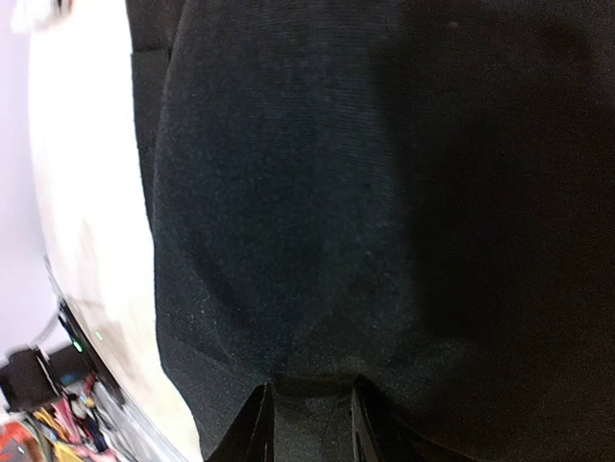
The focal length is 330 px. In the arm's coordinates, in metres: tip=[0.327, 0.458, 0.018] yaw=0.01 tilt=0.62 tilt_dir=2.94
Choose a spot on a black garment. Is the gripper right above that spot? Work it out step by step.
Black garment: pixel (381, 188)
Where the gripper would land: (312, 399)
Error right in the picture ≈ 0.018 m
Error up in the picture ≈ 0.067 m
Picture right, in the arm's axes = (cos(yaw), sin(yaw)) = (cos(0.01), sin(0.01)) = (1.000, 0.010)
Picture up, in the arm's axes = (-sin(yaw), cos(yaw)) = (-0.010, 1.000)
Move = error right * picture right + error up * picture up = 0.018 * (1.000, 0.010) + 0.067 * (-0.010, 1.000) = (0.017, 0.067) m
Target = tip + move = (0.327, 0.458) + (0.017, 0.067) = (0.344, 0.525) m
Length of the move = sqrt(0.017^2 + 0.067^2) = 0.069 m
Lined up (within 0.02 m)? 0.069 >= 0.02, so no
